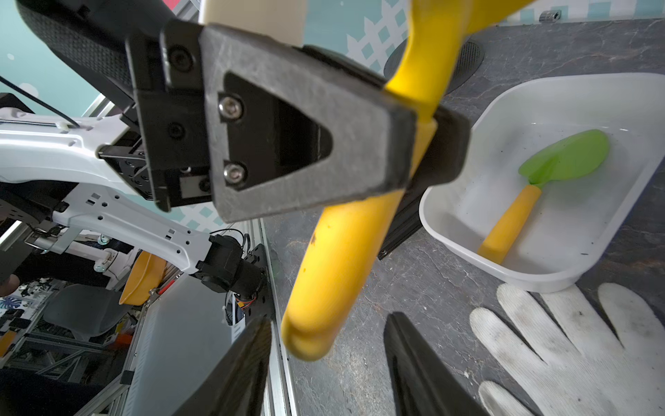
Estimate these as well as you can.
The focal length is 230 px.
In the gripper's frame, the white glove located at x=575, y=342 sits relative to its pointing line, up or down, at 0.11 m down.
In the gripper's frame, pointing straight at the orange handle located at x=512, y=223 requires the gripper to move down.
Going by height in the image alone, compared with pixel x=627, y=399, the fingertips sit higher.
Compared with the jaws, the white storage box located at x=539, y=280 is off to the right.
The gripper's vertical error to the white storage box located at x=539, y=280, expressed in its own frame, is 0.06 m down.
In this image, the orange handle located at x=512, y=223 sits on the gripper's right.
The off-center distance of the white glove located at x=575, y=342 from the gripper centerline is 0.22 m to the right.
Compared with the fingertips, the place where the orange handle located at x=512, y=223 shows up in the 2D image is higher.
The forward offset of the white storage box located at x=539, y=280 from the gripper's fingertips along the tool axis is 0.09 m.
